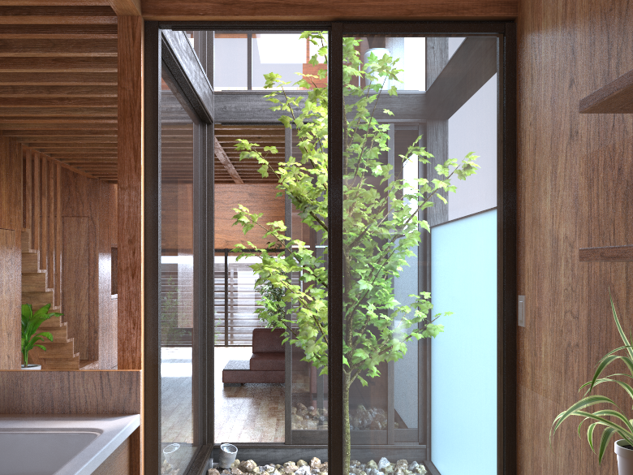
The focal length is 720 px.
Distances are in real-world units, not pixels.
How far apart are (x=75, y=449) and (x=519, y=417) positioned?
71.2 inches

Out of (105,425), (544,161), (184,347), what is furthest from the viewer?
(184,347)

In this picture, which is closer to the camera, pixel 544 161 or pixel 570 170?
pixel 570 170

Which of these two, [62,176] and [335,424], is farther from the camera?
[62,176]

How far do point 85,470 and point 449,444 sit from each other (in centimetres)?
180

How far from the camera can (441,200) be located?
304cm

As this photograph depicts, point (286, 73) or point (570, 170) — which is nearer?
point (570, 170)

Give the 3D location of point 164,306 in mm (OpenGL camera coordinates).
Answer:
(-752, -341, -3526)

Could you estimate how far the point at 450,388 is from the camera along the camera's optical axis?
3.01 meters

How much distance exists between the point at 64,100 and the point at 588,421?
3.70m

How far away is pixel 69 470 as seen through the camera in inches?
61.2

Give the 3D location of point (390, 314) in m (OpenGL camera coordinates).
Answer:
(0.31, -0.32, -3.01)

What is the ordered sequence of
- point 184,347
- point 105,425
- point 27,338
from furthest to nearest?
point 27,338 > point 184,347 > point 105,425

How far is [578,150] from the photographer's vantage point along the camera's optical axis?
2.38 m

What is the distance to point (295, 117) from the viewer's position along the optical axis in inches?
201

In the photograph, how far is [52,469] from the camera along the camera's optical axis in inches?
76.7

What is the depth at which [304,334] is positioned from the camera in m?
3.80

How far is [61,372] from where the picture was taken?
2.17 m

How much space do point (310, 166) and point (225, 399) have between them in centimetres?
273

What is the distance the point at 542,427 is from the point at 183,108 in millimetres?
2648

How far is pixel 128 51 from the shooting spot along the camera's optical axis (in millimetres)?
2992

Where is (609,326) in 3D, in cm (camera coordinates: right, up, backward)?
(86, -26, -213)

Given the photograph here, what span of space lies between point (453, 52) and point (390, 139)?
17.6 inches
